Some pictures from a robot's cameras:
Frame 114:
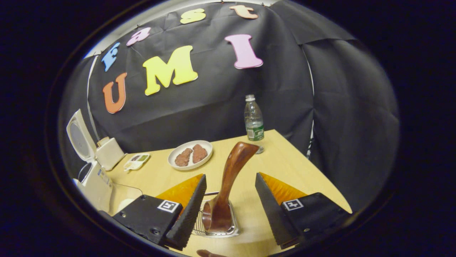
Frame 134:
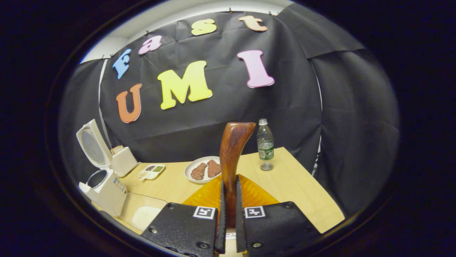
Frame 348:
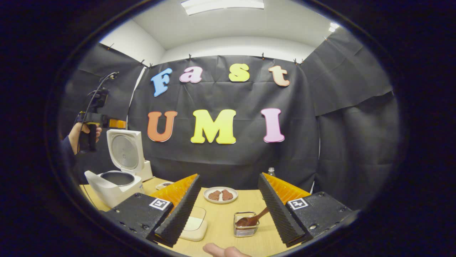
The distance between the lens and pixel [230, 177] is 0.776 m.
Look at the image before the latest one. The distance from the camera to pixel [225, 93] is 0.615 m.
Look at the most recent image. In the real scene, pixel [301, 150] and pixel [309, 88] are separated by 0.668 m, point to point.
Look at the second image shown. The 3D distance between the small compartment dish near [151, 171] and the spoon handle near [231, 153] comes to 0.626 m.
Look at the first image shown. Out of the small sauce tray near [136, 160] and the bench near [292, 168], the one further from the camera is the small sauce tray.
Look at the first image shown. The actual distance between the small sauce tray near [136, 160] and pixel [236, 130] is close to 0.602 m.
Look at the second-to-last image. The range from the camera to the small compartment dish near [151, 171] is 0.497 m.
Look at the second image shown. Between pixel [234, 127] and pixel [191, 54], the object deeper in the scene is pixel [191, 54].
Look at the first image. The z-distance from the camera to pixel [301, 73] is 0.532 m.
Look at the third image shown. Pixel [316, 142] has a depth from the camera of 0.736 m.
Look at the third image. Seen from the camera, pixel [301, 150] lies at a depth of 0.760 m.
